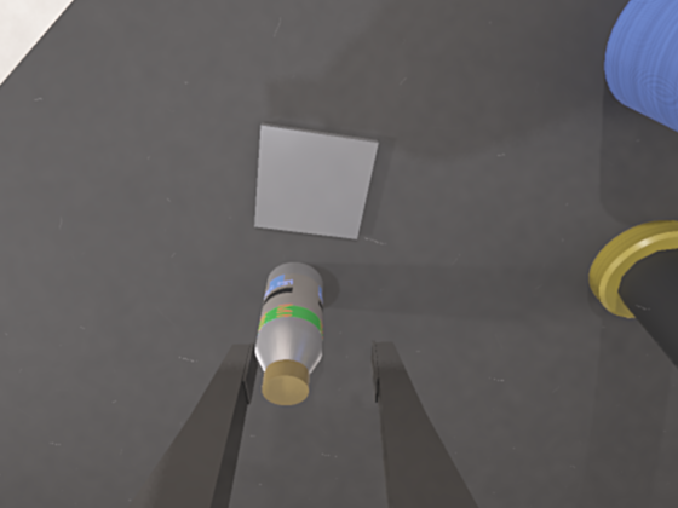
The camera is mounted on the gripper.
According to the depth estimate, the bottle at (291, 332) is 29.1 centimeters from the camera.
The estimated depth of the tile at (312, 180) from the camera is 30.5 centimeters.
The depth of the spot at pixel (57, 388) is 43.7 centimeters.
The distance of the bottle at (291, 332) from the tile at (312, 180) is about 10.7 centimeters.
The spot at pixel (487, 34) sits 25.7 centimeters from the camera.
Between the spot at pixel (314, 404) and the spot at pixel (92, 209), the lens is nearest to the spot at pixel (92, 209).
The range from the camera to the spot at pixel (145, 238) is 33.7 centimeters.
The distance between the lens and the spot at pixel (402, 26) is 25.3 centimeters.
